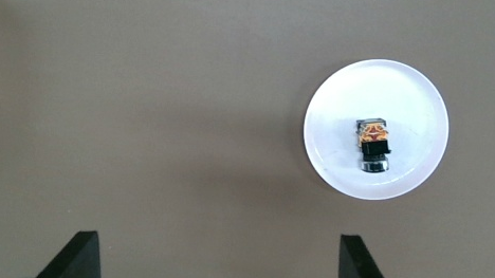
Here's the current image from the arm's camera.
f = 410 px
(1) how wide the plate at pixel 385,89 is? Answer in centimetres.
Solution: ~18.5 cm
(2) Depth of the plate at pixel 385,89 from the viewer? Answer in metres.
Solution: ~0.531 m
